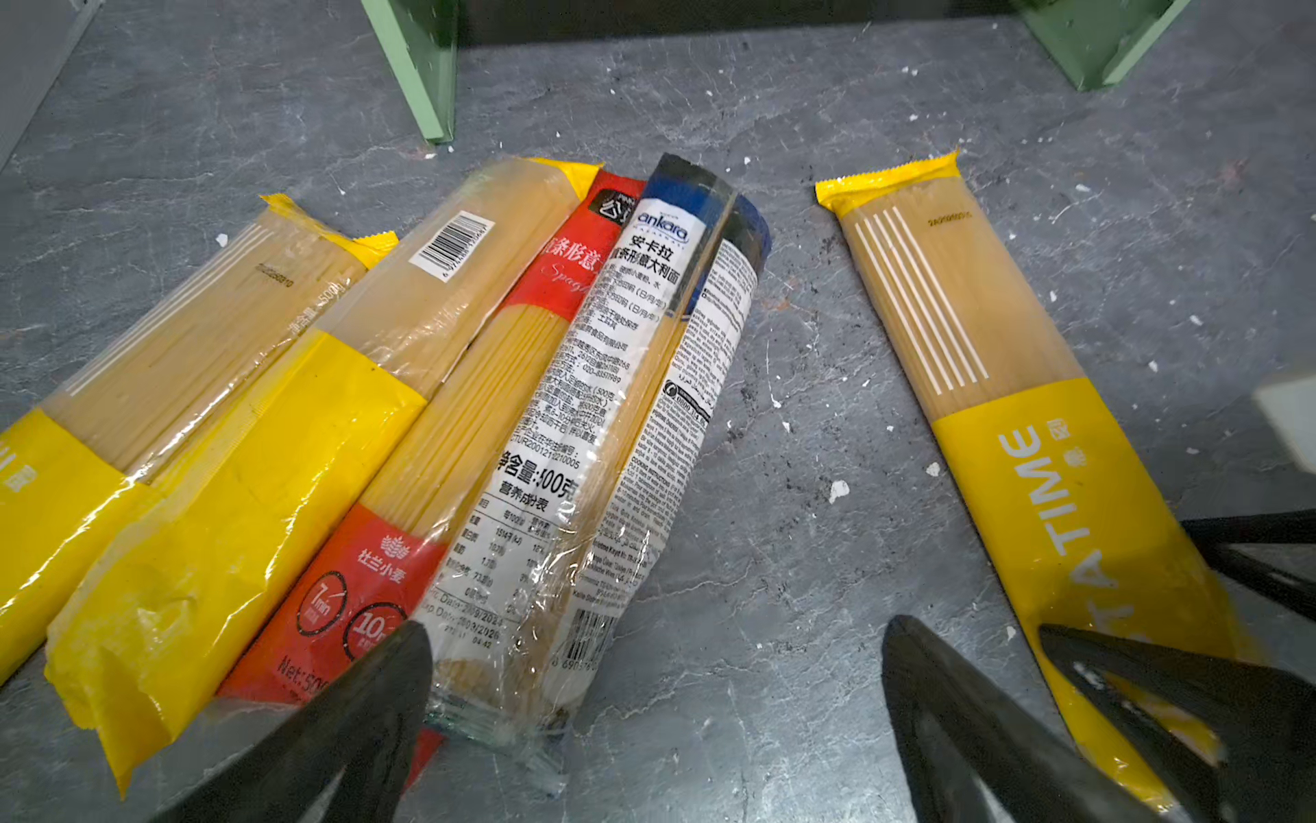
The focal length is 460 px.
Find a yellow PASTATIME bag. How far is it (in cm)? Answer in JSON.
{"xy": [1090, 546], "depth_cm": 19.7}
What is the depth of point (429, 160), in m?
0.309
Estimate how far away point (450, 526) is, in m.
0.188
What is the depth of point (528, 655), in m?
0.165
